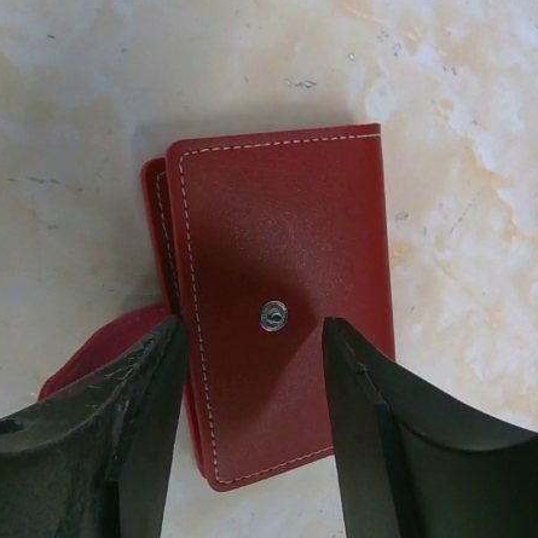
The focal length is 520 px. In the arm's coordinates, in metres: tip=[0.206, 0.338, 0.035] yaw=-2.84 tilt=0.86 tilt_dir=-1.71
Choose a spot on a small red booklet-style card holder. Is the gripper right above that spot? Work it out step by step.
Small red booklet-style card holder: pixel (282, 260)
Spot straight below the gripper: (252, 322)
Error right in the image ≈ 0.010 m
Error up in the image ≈ 0.018 m
Image right, in the arm's axes = (cos(yaw), sin(yaw)) = (cos(-2.84), sin(-2.84)) = (-0.955, -0.297)
Image up, in the arm's axes = (-sin(yaw), cos(yaw)) = (0.297, -0.955)
Move = error right × image right + error up × image up = 0.010 × (-0.955, -0.297) + 0.018 × (0.297, -0.955) = (-0.004, -0.020) m
Goal = tip + move = (0.206, 0.338) + (-0.004, -0.020) = (0.202, 0.318) m
Length of the move = √((-0.004)² + (-0.020)²) = 0.02040 m
Lined up (within 0.02 m)? 0.02040 ≥ 0.02, so no
